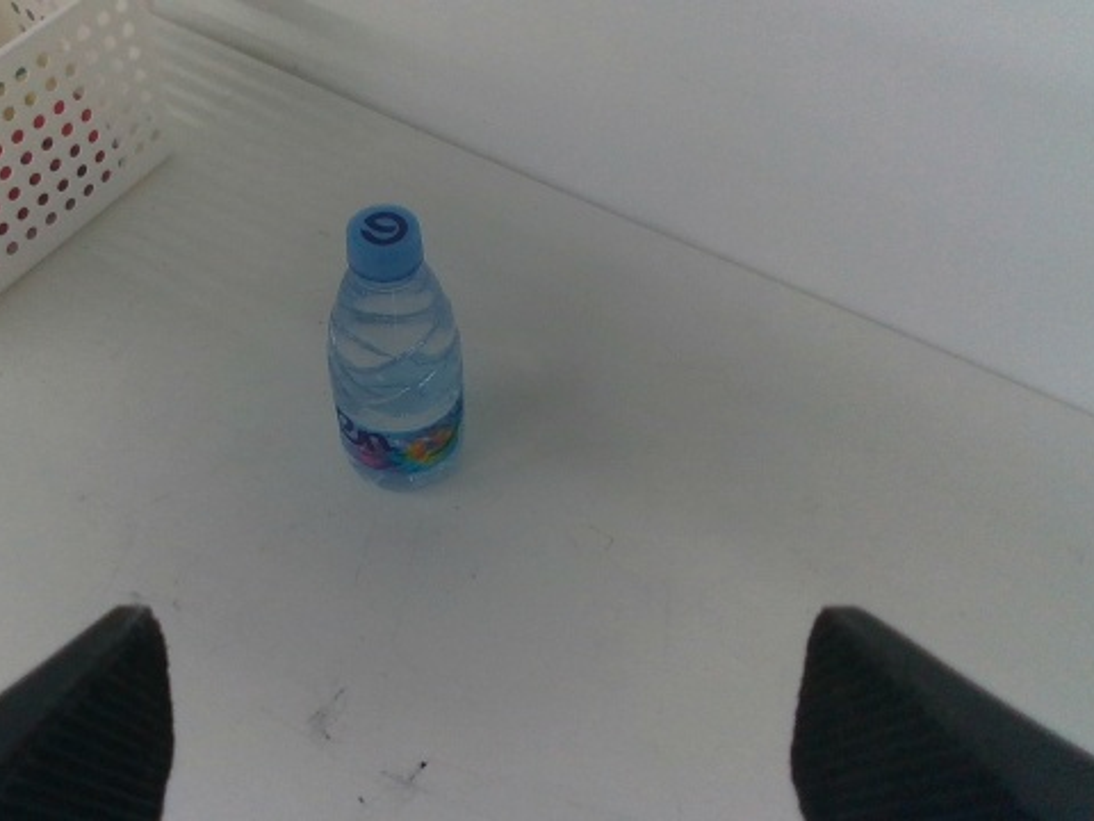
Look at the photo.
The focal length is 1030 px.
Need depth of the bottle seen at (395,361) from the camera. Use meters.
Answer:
I'd estimate 0.455 m.
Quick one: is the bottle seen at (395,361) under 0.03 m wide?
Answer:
No
